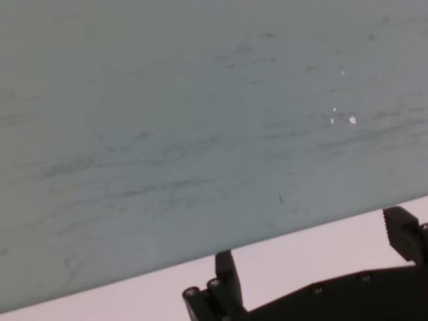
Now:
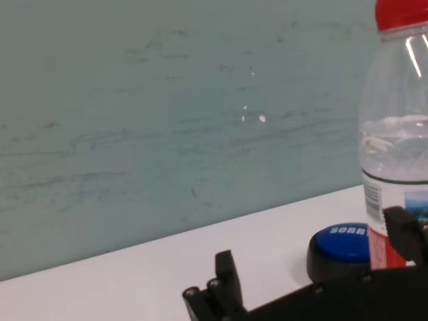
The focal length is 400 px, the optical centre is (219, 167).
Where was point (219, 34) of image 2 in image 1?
[307, 34]
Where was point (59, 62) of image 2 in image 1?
[151, 72]
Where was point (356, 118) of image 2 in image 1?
out of view
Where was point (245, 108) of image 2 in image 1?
[334, 110]
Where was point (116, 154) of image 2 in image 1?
[204, 161]
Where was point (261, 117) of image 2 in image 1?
[351, 118]
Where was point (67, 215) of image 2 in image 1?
[158, 222]
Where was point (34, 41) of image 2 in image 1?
[128, 53]
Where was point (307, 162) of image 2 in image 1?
[400, 165]
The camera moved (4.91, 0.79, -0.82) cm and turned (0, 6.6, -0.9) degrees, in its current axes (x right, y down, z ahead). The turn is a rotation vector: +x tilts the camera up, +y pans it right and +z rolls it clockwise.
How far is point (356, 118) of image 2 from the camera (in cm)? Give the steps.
Same point in image 1: out of view, so can't triangulate
Estimated depth ~ 56.3 cm
